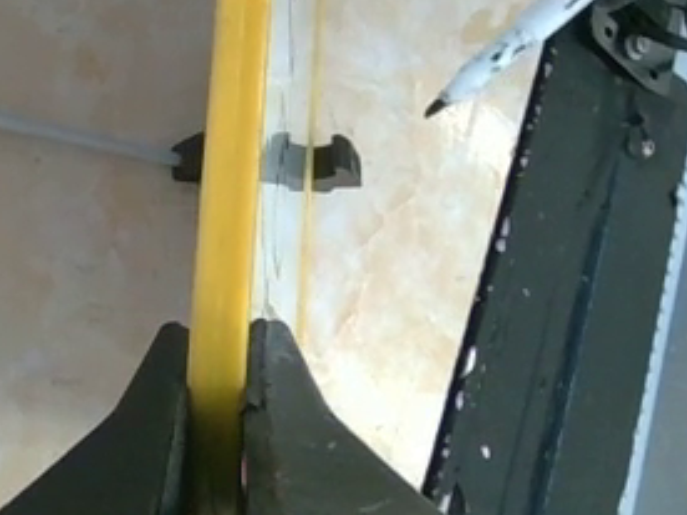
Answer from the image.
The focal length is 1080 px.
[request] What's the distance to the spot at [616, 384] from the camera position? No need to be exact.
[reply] 54 cm
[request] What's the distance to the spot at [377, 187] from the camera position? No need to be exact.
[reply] 46 cm
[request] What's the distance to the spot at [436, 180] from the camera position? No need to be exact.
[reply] 48 cm
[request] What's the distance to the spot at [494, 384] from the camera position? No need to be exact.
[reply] 49 cm
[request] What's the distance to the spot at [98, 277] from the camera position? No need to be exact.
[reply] 36 cm
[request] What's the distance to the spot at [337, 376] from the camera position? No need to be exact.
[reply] 43 cm
